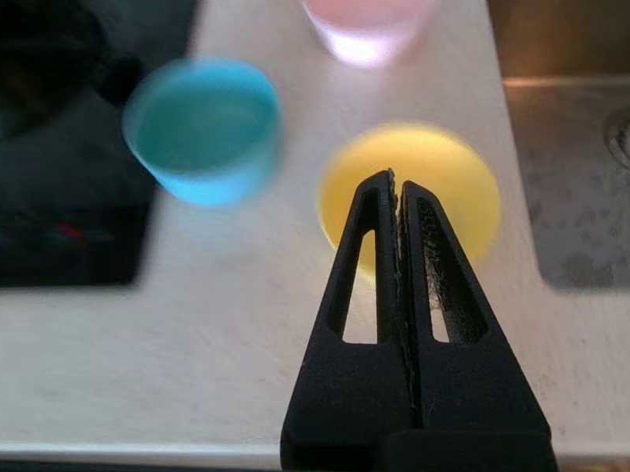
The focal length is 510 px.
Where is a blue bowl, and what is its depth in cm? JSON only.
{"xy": [203, 118], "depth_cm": 43.9}
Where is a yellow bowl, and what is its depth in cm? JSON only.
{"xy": [429, 157], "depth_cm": 38.2}
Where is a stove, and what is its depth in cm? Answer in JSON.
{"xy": [15, 212], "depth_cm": 41.1}
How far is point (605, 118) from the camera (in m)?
0.656
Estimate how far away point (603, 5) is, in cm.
62.5
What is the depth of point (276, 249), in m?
0.380
